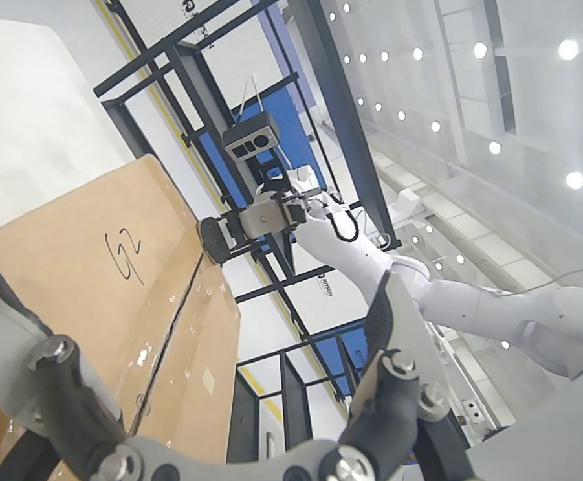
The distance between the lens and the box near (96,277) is 0.17 meters.
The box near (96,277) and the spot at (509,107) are 6.28 meters apart.
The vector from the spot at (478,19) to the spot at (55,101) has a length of 5.87 meters.
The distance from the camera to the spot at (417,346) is 0.10 meters.
